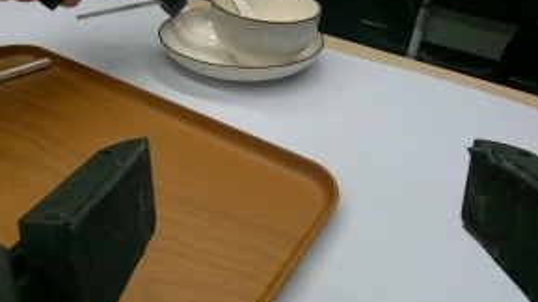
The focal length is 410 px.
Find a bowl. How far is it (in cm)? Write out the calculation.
Location: (265, 38)
Opposite edges: (213, 26), (317, 26)
Size in pixels = 317 - 213 = 104 px
Real size ≈ 10.2 cm
Depth = focal length × real size / size in pixels = 410 × 10.2 / 104 = 40.2 cm
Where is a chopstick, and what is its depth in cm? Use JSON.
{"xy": [41, 64], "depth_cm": 39.8}
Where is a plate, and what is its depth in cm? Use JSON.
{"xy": [187, 32], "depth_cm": 47.9}
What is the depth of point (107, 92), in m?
0.373
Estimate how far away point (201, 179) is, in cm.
28.5
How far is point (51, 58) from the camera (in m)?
0.408
